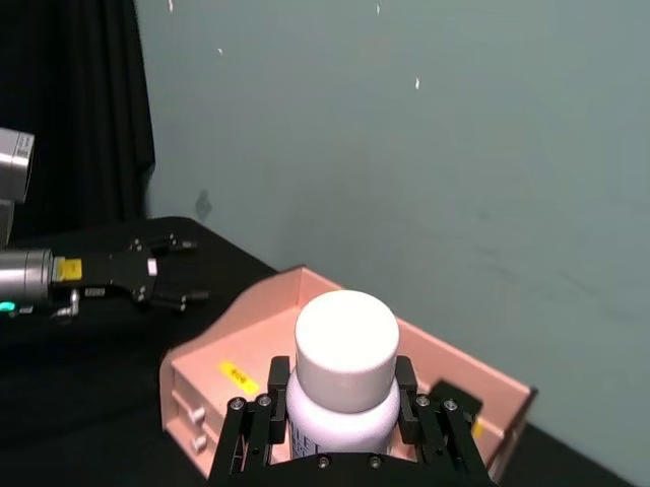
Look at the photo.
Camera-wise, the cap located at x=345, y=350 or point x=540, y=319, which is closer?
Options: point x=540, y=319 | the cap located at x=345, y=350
the cap located at x=345, y=350
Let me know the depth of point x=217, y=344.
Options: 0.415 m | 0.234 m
0.415 m
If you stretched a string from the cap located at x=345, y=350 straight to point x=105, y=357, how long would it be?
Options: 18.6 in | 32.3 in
18.6 in
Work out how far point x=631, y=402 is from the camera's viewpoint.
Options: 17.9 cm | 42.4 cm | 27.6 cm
42.4 cm
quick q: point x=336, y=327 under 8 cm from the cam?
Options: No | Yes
No
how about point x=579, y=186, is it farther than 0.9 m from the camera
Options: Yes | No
No
